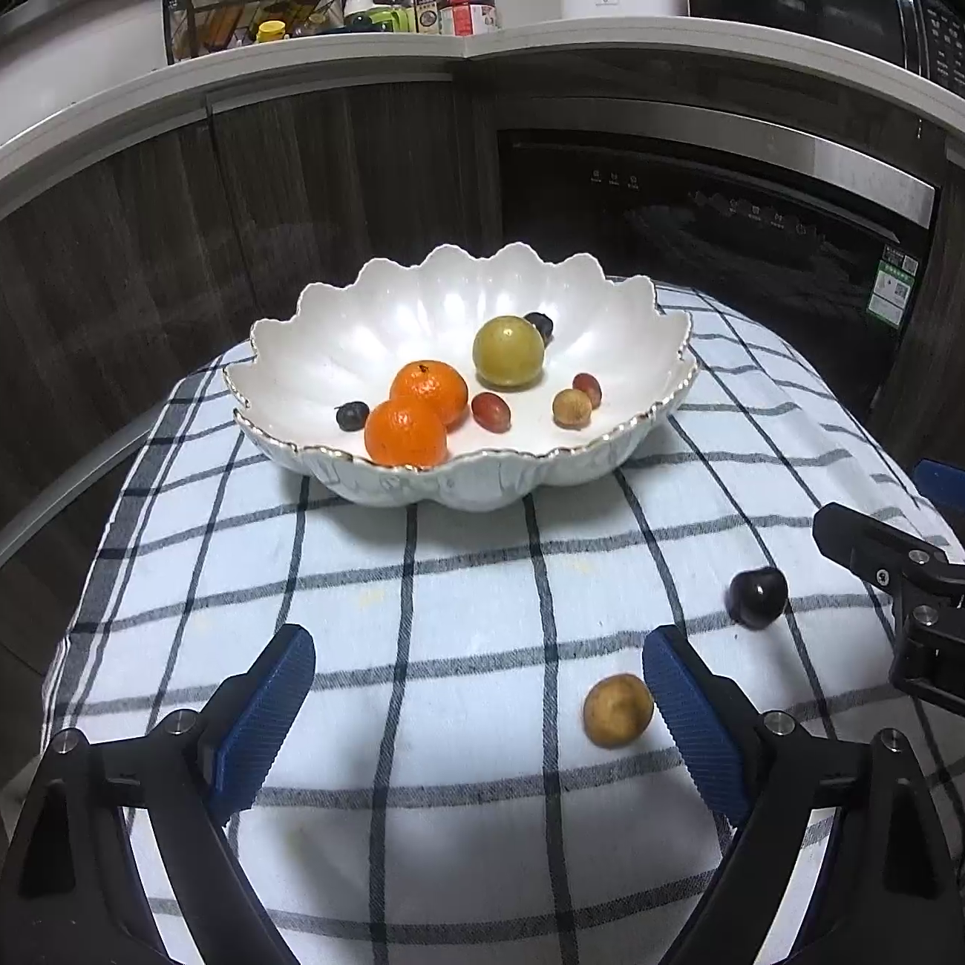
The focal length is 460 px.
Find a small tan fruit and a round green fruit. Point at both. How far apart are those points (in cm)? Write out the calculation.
Small tan fruit: at (617, 710), depth ≈ 14.1 cm
Round green fruit: at (508, 350), depth ≈ 27.7 cm
Gap in the image plane ≈ 17.1 cm
Depth gap = 27.7 - 14.1 = 13.6 cm
Total distance = sqrt(gap in the image plane^2 + depth gap^2) = sqrt(17.1^2 + 13.6^2) = 21.8 cm
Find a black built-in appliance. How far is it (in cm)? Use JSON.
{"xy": [713, 222], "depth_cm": 40.6}
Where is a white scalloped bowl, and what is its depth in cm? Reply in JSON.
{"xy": [594, 459], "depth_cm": 18.6}
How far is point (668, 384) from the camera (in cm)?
22.3
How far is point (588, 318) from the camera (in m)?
0.322
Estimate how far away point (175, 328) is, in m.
0.416
